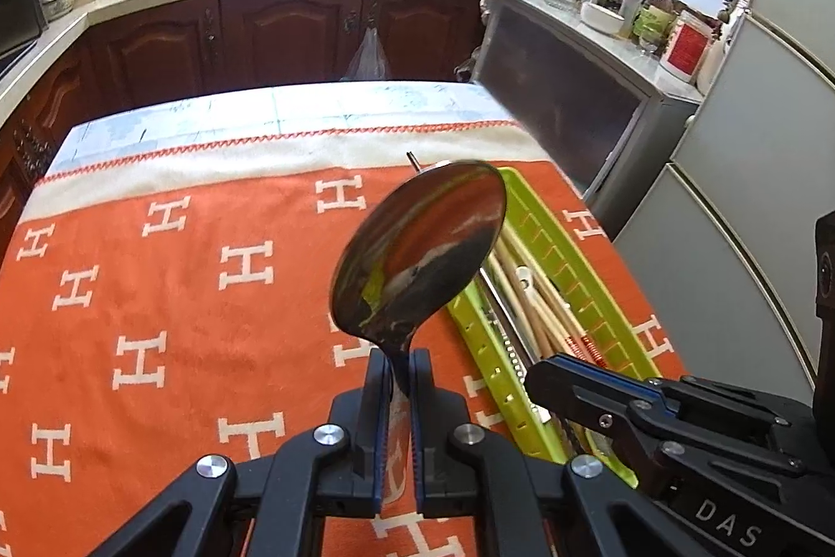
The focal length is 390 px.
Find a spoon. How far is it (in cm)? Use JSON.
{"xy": [421, 257], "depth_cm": 8.1}
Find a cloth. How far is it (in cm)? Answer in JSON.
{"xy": [162, 313], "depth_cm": 26.0}
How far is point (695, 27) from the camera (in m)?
0.529
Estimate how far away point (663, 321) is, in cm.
61.8
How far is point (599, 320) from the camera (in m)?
0.284
